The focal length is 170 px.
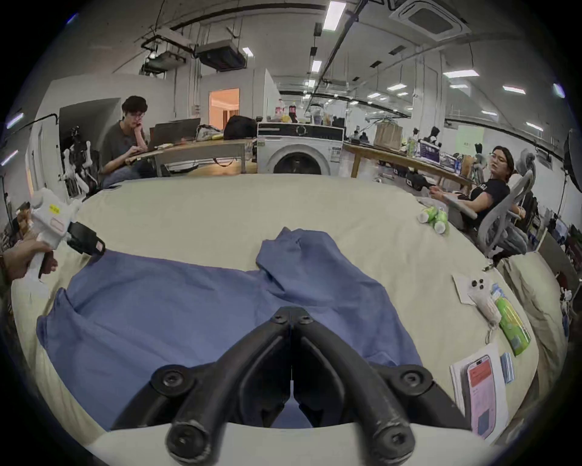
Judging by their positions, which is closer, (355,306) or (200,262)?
(355,306)

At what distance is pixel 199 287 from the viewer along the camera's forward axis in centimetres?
23.8

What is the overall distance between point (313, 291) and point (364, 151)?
1129 mm

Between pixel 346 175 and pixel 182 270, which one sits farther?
pixel 346 175

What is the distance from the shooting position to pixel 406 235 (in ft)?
1.298

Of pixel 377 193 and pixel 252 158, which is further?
pixel 252 158

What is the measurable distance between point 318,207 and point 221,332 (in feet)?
1.361

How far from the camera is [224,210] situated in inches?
18.21

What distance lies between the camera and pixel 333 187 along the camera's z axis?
2.272ft

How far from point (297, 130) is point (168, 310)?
1.170m

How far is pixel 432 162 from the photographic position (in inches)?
44.71

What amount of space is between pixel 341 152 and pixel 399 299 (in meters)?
1.108

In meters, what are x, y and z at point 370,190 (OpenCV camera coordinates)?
(0.362, -0.197, 0.717)

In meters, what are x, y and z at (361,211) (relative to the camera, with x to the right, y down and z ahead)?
(0.217, -0.066, 0.498)

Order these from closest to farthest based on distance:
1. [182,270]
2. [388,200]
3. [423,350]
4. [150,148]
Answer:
[423,350]
[182,270]
[388,200]
[150,148]

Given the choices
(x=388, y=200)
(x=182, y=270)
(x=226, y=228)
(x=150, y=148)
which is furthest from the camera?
(x=150, y=148)

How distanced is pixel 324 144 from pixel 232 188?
75.9 centimetres

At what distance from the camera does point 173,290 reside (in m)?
0.226

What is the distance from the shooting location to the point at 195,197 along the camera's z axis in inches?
21.55

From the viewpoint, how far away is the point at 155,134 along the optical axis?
0.819 metres

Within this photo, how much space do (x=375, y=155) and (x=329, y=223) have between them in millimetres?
937

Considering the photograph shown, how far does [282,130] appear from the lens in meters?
1.018

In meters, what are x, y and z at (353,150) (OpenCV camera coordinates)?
(0.436, -0.581, 1.062)
